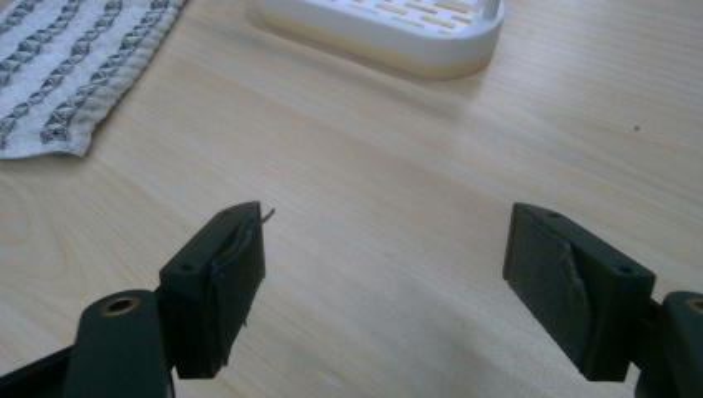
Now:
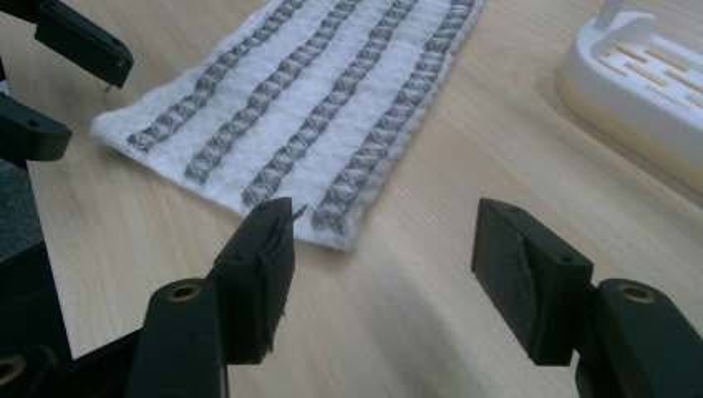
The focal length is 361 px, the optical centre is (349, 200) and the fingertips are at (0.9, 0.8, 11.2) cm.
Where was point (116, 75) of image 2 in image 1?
out of view
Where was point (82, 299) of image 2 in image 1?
out of view
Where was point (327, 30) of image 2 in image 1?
[68, 13]
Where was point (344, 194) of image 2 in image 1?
[65, 114]
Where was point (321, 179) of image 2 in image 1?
[48, 110]
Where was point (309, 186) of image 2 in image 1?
[38, 118]
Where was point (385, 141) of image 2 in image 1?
[108, 75]
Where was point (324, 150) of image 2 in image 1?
[57, 93]
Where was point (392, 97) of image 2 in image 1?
[118, 45]
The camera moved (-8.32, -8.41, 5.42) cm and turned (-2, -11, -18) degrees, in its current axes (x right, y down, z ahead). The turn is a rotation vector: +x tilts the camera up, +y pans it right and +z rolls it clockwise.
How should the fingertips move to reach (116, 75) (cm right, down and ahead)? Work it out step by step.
Match in image 1: out of view, so can't triangulate
Depth ≈ 18.4 cm
Right of the camera = (x - centre x) · depth / focal length = (116 - 349) · 18.4 / 361 = -11.9 cm
Down from the camera = (y - centre y) · depth / focal length = (75 - 200) · 18.4 / 361 = -6.4 cm
Offset = (right, down, depth) - fingertips = (-11.9, -6.4, 18.4) - (0.9, 0.8, 11.2) = (-12.8, -7.2, 7.2) cm
Between the fingers? no
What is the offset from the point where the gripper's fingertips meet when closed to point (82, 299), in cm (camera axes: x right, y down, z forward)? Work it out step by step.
Match in image 1: out of view, so can't triangulate
Depth ≈ 14.2 cm
Right of the camera ≈ -10.7 cm
Down from the camera ≈ 3.9 cm
Offset = (right, down, depth) - fingertips = (-10.7, 3.9, 14.2) - (0.9, 0.8, 11.2) = (-11.6, 3.1, 3.0) cm
Between the fingers? no
